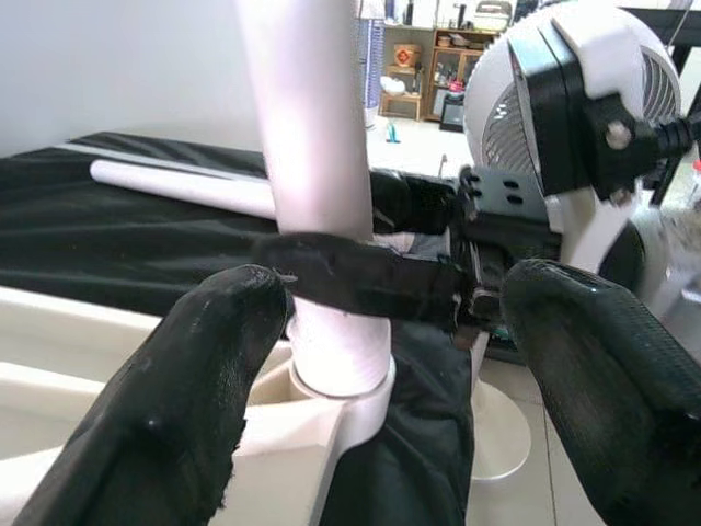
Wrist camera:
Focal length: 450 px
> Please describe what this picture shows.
The picture shows a black gripper around an upright white tube that stands in a white plastic frame, with a room visible in the background.
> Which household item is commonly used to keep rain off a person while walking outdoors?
An umbrella
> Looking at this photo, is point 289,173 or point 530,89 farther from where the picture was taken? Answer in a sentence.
In terms of distance to the camera, between point 289,173 and point 530,89 the larger belongs to point 289,173.
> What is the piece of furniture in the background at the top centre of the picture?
It is a wooden shelving unit holding various household items.
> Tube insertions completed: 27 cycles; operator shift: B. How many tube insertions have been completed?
27 cycles
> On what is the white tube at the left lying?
The white tube at the left is lying on a black cloth-like covering.
